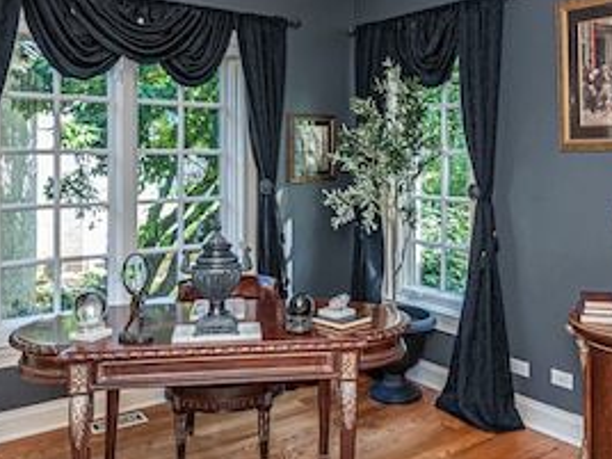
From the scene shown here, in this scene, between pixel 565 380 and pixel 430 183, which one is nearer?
pixel 565 380

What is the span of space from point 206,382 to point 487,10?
2467mm

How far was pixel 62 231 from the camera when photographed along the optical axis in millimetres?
3719

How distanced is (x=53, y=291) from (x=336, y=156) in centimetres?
180

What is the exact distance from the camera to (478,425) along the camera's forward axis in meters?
3.57

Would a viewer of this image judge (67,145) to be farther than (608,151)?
Yes

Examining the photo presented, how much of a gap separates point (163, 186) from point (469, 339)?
202cm

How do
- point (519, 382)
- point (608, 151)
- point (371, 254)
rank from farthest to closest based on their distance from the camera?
point (371, 254)
point (519, 382)
point (608, 151)

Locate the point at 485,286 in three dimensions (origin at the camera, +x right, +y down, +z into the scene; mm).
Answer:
(1007, 301, 3568)

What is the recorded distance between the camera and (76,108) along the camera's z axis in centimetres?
367

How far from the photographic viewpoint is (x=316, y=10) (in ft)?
14.2

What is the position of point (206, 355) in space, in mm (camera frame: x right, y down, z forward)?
(-335, 420, 2329)

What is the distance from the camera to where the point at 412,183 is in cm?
403

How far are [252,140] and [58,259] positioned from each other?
1.33 m

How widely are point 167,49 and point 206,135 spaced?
65 centimetres

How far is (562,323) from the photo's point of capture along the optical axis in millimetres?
3358

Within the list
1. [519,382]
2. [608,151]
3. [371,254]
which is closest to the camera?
[608,151]

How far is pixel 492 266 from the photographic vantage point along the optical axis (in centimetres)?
356

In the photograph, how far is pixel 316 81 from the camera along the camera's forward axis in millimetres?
4389

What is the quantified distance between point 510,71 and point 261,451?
2.36m

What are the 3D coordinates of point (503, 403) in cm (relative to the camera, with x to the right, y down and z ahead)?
(108, 92, 353)

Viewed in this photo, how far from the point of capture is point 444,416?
3.73 m
